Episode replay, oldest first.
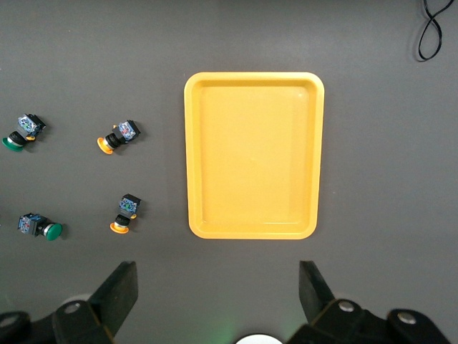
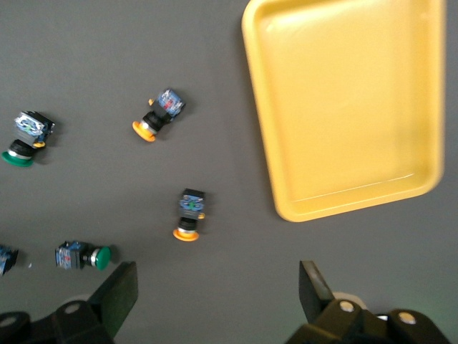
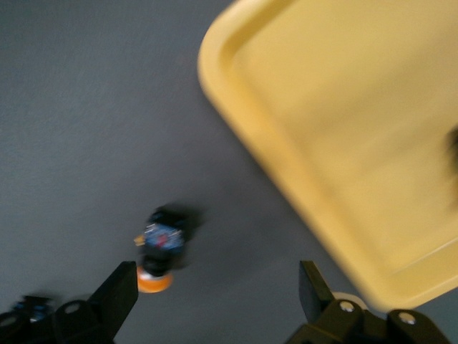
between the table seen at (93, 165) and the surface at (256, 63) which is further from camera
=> table seen at (93, 165)
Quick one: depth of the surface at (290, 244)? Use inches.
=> 11.5
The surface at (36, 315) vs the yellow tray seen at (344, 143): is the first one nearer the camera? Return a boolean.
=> false
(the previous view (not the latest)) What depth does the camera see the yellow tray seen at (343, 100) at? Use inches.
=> 16.5
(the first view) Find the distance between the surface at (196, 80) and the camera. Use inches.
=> 20.7
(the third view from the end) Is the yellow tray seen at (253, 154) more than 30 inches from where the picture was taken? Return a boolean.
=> false
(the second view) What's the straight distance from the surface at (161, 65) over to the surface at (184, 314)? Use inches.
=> 17.5
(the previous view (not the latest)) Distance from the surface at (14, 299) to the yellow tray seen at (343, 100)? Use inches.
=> 26.4
